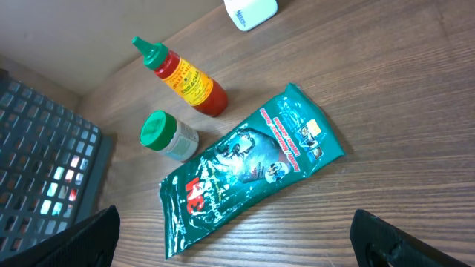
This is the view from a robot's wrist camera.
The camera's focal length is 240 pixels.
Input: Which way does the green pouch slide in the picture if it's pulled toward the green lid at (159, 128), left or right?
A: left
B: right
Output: A
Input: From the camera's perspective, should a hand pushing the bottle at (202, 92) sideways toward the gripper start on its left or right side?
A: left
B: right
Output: A
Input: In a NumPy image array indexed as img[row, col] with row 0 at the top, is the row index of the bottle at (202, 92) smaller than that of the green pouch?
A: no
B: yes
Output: B
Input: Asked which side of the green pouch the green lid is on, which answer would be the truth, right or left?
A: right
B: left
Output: B
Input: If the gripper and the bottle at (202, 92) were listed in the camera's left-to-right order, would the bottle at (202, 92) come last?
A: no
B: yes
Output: A
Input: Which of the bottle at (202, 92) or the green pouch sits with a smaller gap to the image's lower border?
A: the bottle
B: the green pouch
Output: B
